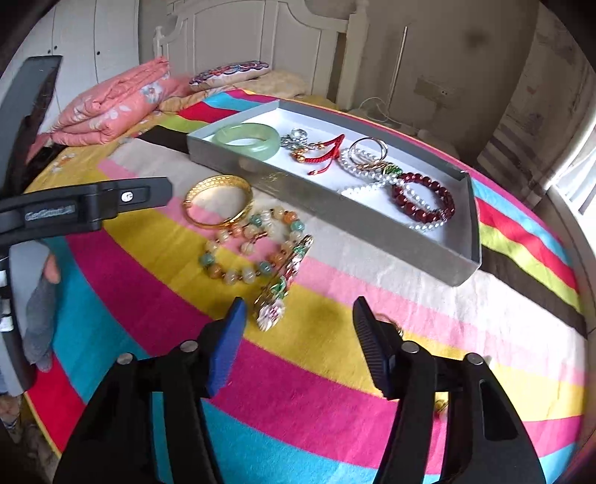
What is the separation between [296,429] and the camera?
8.8 cm

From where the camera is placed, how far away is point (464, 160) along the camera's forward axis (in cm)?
82.3

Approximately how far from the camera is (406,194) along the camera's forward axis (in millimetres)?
205

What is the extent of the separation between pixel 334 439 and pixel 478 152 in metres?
1.182

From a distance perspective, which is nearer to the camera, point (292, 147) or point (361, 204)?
point (361, 204)

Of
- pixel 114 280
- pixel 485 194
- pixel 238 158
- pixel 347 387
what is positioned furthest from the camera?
pixel 485 194

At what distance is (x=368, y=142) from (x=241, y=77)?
0.797 m

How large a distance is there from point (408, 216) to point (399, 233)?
5.9cm

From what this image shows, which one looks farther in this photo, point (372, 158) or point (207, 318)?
point (372, 158)

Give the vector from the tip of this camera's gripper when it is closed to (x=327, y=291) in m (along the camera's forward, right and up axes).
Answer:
(0.012, 0.016, 0.008)

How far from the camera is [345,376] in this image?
109mm

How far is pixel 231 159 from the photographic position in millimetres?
188

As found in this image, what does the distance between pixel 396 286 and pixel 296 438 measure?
0.116 meters

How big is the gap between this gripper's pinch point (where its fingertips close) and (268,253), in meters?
0.047

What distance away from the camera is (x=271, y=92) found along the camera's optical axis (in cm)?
76.5

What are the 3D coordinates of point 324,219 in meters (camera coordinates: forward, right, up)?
(0.179, 0.019, 0.021)

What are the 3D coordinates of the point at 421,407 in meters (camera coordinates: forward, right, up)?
(0.045, 0.034, -0.045)

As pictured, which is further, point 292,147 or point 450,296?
point 292,147

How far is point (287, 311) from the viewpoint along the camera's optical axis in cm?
13.1

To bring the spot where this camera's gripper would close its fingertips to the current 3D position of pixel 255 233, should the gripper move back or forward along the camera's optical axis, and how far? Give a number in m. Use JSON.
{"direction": "forward", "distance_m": 0.030}

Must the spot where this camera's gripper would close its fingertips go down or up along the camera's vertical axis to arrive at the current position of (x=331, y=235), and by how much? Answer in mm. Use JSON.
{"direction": "up", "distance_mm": 44}

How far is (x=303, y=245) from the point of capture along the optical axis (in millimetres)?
153

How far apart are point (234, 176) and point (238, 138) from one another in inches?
3.56

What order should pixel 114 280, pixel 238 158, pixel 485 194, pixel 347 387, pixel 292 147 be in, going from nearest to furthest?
pixel 347 387 < pixel 114 280 < pixel 238 158 < pixel 292 147 < pixel 485 194

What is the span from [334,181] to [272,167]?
0.232 feet

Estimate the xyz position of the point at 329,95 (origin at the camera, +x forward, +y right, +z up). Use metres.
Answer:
(0.921, 0.142, 0.721)

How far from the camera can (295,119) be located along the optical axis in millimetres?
298
